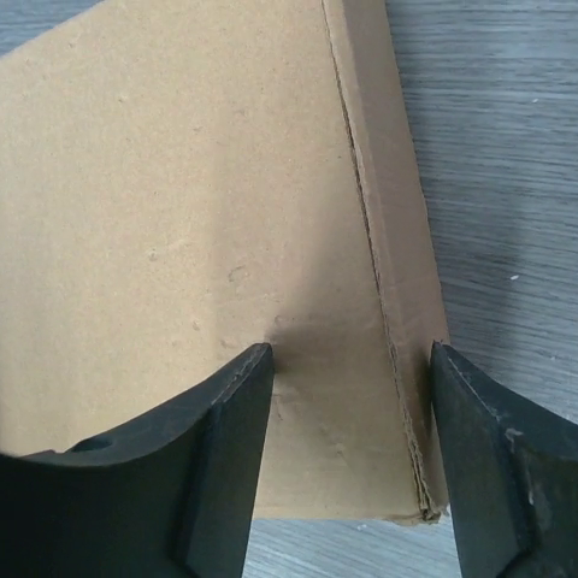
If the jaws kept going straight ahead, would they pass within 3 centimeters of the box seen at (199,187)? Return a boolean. false
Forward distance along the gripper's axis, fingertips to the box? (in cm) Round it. Looking down the gripper's axis, the fingertips are behind the box by 5 centimeters.
